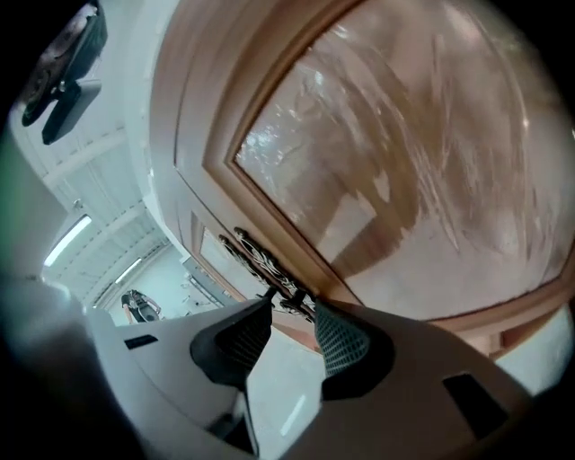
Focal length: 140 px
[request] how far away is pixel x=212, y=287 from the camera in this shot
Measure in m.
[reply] 0.900 m
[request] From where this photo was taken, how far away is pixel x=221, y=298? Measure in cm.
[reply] 91.9 cm
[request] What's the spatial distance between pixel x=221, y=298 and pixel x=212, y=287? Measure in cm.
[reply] 11.1 cm
